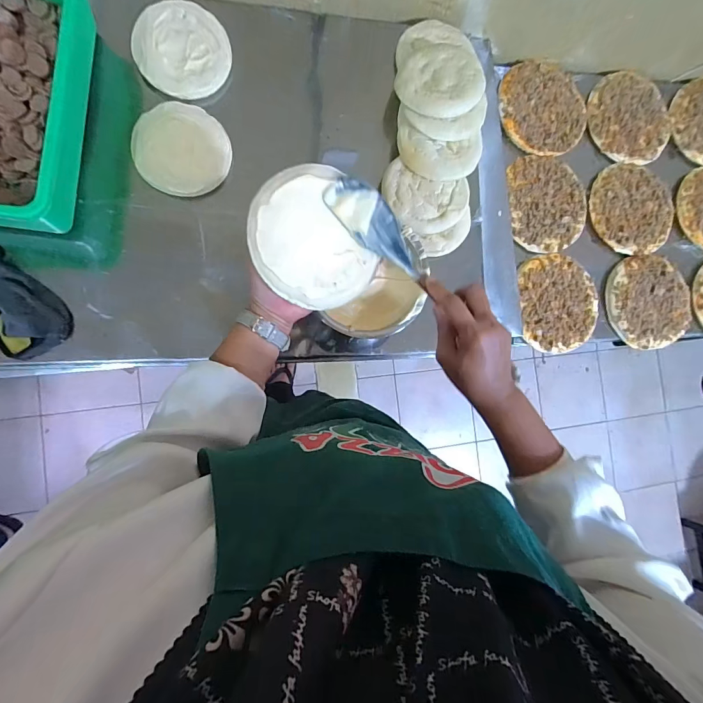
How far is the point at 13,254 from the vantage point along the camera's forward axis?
55.0cm

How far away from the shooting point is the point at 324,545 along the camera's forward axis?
193 mm

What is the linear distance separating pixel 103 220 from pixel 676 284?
3.709 feet

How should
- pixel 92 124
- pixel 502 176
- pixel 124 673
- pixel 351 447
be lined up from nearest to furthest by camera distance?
1. pixel 124 673
2. pixel 351 447
3. pixel 92 124
4. pixel 502 176

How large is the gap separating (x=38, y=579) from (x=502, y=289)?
2.445 feet

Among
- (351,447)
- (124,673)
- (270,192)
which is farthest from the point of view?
(270,192)

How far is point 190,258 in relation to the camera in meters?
0.618

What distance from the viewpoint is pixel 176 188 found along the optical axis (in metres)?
0.601

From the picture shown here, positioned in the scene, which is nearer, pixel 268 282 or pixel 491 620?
pixel 491 620

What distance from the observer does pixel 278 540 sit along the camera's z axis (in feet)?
0.651

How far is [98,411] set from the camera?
4.406ft

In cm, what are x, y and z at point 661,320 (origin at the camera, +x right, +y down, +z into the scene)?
(68.1, -6.8, 83.2)

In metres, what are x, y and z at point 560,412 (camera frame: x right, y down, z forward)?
(0.920, 0.268, 1.661)

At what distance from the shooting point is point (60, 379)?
50.82 inches

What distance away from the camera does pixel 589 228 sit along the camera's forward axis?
0.840 metres

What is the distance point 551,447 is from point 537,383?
1374mm

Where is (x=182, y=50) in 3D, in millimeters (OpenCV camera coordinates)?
(-279, -497, 624)

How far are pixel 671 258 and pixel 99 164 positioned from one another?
1.202m

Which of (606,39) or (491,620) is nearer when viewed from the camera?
(491,620)

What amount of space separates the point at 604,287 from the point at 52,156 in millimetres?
998

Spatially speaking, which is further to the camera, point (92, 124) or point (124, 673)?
point (92, 124)

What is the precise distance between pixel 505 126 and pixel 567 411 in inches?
50.95

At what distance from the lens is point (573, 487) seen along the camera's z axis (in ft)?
1.193
